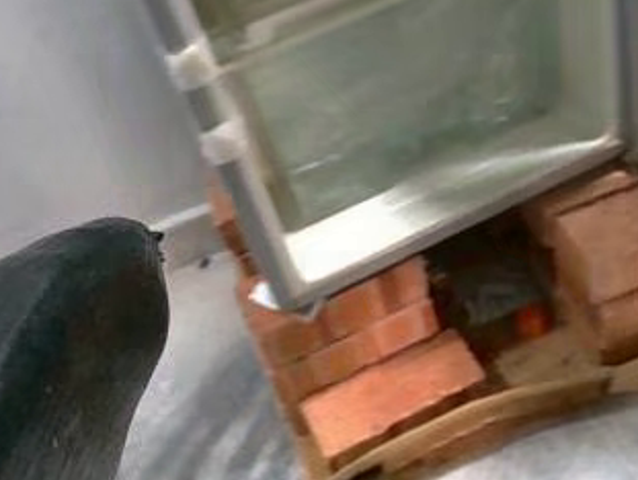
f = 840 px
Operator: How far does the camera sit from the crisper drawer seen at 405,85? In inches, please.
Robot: The crisper drawer seen at 405,85 sits about 35.7 inches away.
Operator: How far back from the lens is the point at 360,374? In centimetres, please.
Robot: Depth: 101.0 centimetres.
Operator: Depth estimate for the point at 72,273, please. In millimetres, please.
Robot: Roughly 79 millimetres.
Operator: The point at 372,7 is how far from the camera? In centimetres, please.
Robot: About 83.2 centimetres.
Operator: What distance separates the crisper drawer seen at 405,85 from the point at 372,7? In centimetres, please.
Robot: Approximately 10.7 centimetres.
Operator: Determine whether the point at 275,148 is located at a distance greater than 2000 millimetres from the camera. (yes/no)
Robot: no
